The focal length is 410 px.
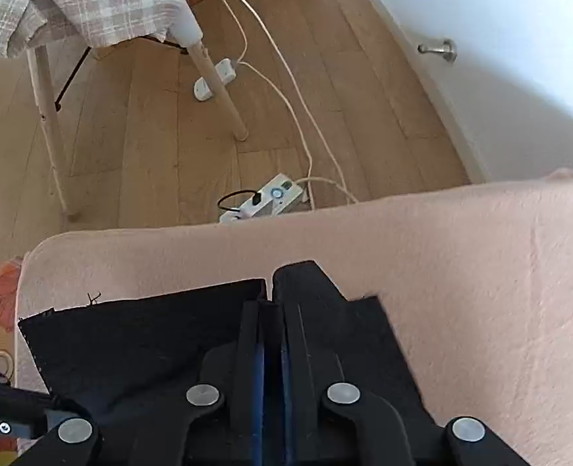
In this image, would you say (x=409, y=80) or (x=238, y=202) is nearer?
(x=238, y=202)

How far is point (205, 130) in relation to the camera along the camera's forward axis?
78.2 centimetres

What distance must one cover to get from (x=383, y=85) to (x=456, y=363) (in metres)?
0.752

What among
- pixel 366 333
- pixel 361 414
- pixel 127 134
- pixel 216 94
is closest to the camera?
pixel 361 414

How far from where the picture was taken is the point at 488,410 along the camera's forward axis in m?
0.216

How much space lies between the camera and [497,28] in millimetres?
562

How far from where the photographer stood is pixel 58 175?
613 millimetres

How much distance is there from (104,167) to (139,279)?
565 millimetres

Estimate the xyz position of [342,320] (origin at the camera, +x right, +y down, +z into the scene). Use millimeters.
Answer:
(34, 53, 241)

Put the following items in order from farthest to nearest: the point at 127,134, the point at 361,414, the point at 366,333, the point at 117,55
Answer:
the point at 117,55, the point at 127,134, the point at 366,333, the point at 361,414

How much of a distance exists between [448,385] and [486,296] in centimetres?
6.8

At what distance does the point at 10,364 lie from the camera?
0.215m

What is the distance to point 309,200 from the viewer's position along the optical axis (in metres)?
0.711

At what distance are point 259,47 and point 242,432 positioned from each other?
3.174 ft

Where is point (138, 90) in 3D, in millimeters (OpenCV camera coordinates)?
(-332, -320, 837)

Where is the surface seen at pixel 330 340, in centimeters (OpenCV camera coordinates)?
(2.6, 6.3, 23.1)

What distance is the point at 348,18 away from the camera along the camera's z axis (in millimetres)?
979

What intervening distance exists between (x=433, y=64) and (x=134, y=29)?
675mm

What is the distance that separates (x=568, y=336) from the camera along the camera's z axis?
23.9 cm

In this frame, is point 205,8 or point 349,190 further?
point 205,8

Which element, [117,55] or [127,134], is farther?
[117,55]

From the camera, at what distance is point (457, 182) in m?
0.739

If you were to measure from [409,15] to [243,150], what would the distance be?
0.544 meters
